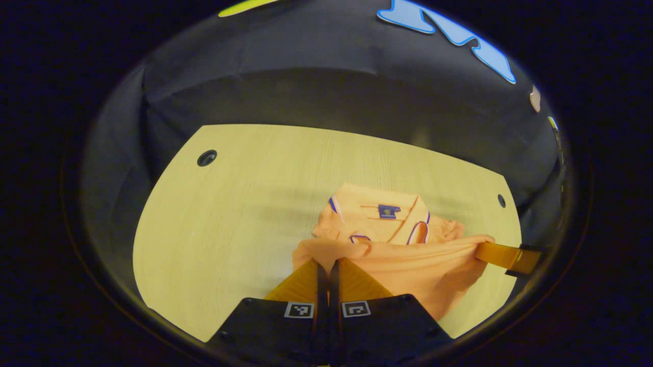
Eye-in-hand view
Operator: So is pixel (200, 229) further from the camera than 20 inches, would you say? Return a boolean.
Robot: false
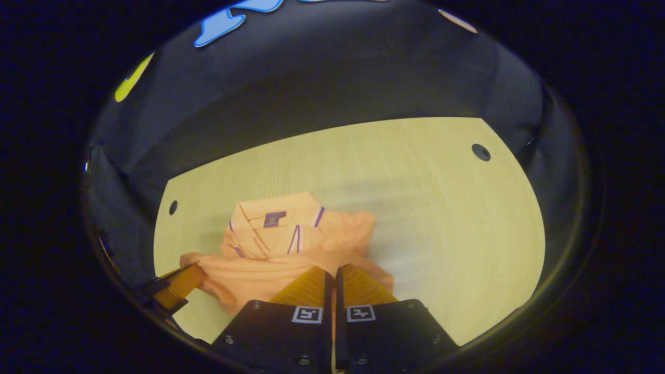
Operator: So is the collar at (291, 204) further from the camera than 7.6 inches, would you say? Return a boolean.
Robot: true
